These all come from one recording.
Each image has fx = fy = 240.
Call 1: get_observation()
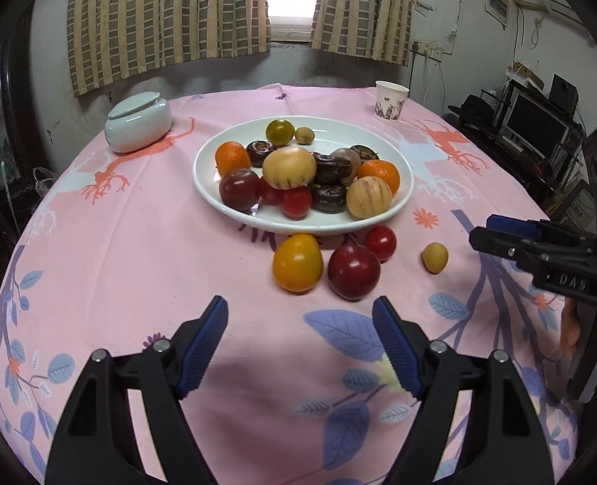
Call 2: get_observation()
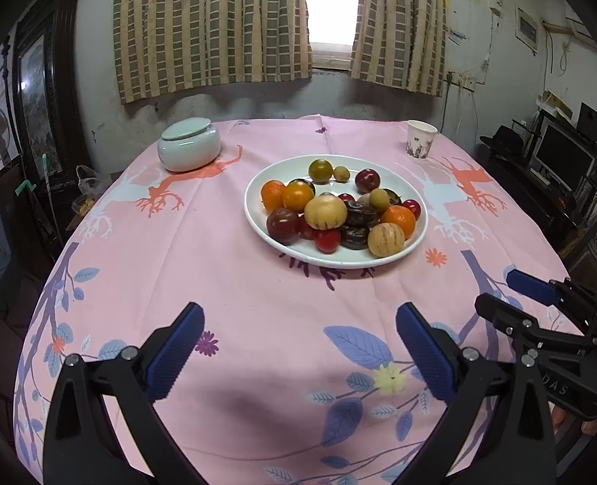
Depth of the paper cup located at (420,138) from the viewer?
42.8 cm.
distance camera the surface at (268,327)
21.7 cm.
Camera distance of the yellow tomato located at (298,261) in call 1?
16.4 cm.
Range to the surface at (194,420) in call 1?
11.1 cm.
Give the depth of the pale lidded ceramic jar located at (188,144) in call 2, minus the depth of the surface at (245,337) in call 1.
23.2 cm.
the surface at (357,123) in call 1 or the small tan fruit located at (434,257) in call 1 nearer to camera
The small tan fruit located at (434,257) in call 1.
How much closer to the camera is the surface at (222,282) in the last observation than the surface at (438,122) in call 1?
21.5 cm.
